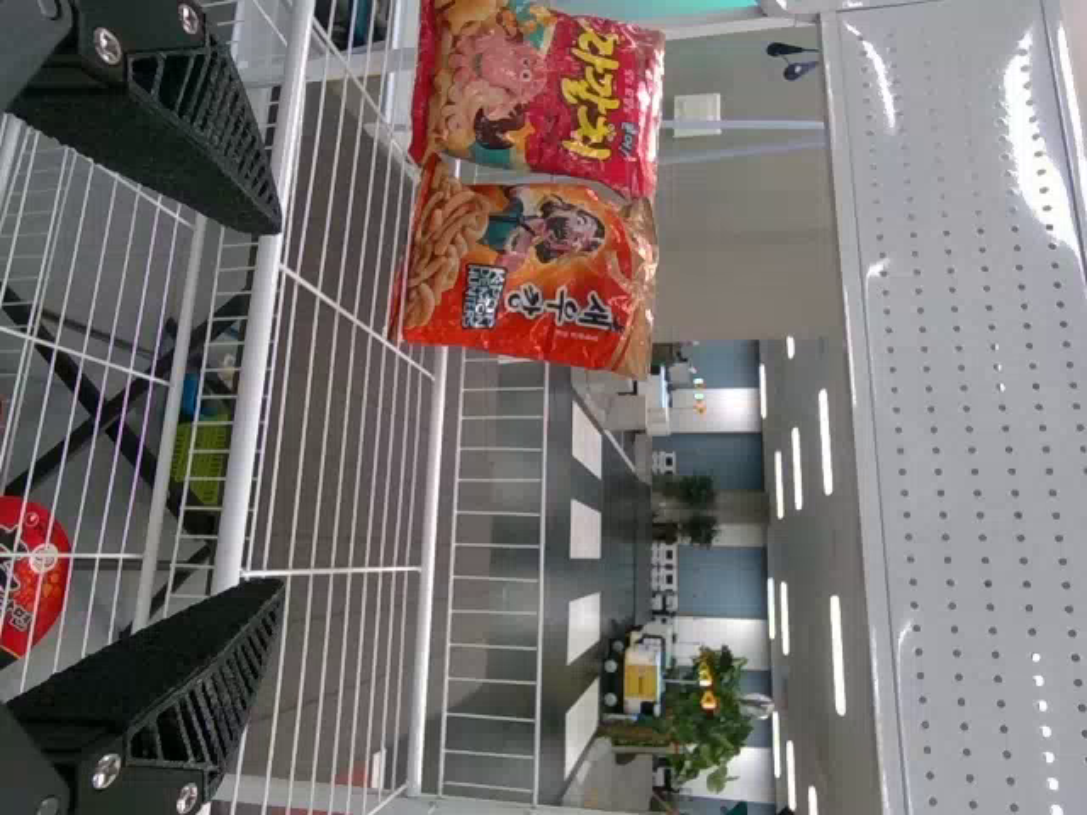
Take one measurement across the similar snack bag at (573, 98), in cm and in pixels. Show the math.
Real span ≈ 21.4 cm
Endpoints: (416, 71), (659, 113)
Apparent span = √((659 − 416)² + (113 − 71)²) = 247 px
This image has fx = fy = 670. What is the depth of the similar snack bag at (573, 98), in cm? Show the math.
Depth = focal length × real span ÷ apparent span = 670 × 21.4 ÷ 247 = 58.0 cm
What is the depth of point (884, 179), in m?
0.552
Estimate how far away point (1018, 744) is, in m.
0.449
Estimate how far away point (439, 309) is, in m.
0.522
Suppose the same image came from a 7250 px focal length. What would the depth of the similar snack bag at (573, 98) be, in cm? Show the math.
Depth = focal length × real span ÷ apparent span = 7250 × 21.4 ÷ 247 = 628.1 cm
